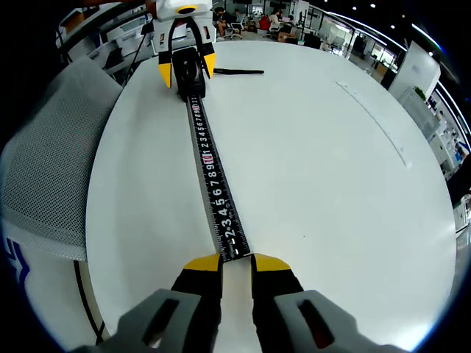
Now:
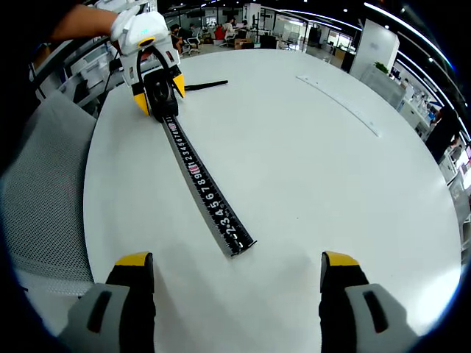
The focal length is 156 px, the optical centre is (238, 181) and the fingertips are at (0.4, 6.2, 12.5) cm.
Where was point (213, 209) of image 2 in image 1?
[217, 206]
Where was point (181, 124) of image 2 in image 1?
[205, 108]
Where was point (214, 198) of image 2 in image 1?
[221, 195]
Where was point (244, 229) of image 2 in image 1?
[244, 237]
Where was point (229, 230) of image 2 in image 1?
[228, 233]
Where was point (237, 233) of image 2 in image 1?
[235, 239]
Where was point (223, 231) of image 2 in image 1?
[222, 233]
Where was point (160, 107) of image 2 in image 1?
[186, 86]
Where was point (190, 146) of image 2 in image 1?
[209, 133]
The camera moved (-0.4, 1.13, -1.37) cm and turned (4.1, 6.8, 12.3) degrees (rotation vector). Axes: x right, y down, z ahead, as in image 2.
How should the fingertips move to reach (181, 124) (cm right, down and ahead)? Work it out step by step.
Same point in image 1: (205, 108)
Lens distortion: small
Without the rotation = (205, 108) rotated by (-4.1, -6.8, -12.3) degrees = (172, 129)
Disparity in x = 172 - 181 = -9 px, too small to triangulate
Depth ≈ 22.9 cm
Right of the camera ≈ -9.2 cm
Down from the camera ≈ -9.2 cm
From the fingertips = (right, down, depth) - fingertips = (-9.2, -9.2, 22.9) - (0.4, 6.2, 12.5) = (-9.6, -15.4, 10.4) cm
Is that point where the fingertips would close? no
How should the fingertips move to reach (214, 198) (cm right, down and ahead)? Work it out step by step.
Same point in image 1: (221, 195)
Lens distortion: small
Without the rotation = (221, 195) rotated by (-4.1, -6.8, -12.3) degrees = (207, 212)
Disparity in y = 212 - 198 = 14 px
Pixels from centre = 212 - 181 = 31 px
Depth = (focal length · move down - pixels from centre · move ahead) / disparity = (156 · 1.13 - 31 · (-1.37)) / 14 = (176.28 - (-42.47)) / 14 = 218.75 / 14 = 15.6 cm
Right of the camera = (x - centre x) · depth / focal length = (214 - 238) · 15.6 / 156 = -2.4 cm
Down from the camera = (y - centre y) · depth / focal length = (198 - 181) · 15.6 / 156 = 1.7 cm
From the fingertips = (right, down, depth) - fingertips = (-2.4, 1.7, 15.6) - (0.4, 6.2, 12.5) = (-2.8, -4.5, 3.1) cm
Is that point where the fingertips would close? no
